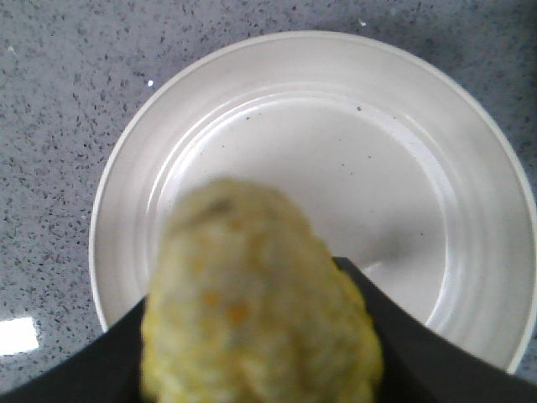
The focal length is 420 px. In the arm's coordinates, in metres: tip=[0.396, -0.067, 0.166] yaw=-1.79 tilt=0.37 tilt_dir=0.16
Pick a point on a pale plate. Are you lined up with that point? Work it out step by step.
Pale plate: at (404, 174)
Spot straight below the gripper: (260, 287)
Offset right in the image ≈ 0.059 m
Offset up in the image ≈ 0.033 m
Image right, in the arm's axes = (cos(yaw), sin(yaw)) = (cos(-1.79), sin(-1.79)) = (-0.217, -0.976)
Image up, in the arm's axes = (-sin(yaw), cos(yaw)) = (0.976, -0.217)
Move = offset right × image right + offset up × image up = 0.059 × (-0.217, -0.976) + 0.033 × (0.976, -0.217) = (0.019, -0.065) m
New position = tip + move = (0.396, -0.067) + (0.019, -0.065) = (0.415, -0.132) m
Distance to move = √(0.019² + (-0.065)²) = 0.068 m
Lined up (within 0.02 m)? 0.068 ≥ 0.02, so no
